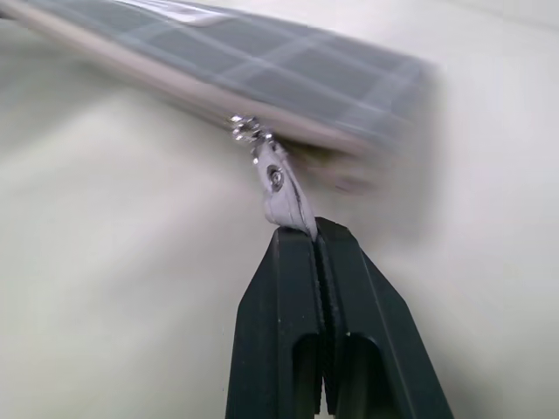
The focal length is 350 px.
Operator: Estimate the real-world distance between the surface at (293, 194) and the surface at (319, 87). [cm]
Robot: 5.1 centimeters
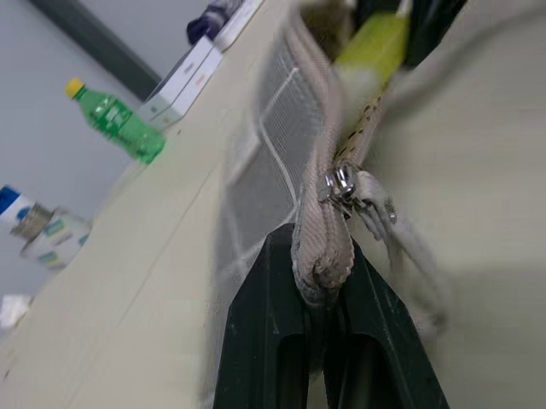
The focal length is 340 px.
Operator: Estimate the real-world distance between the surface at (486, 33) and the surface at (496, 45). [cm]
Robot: 1.6 centimeters
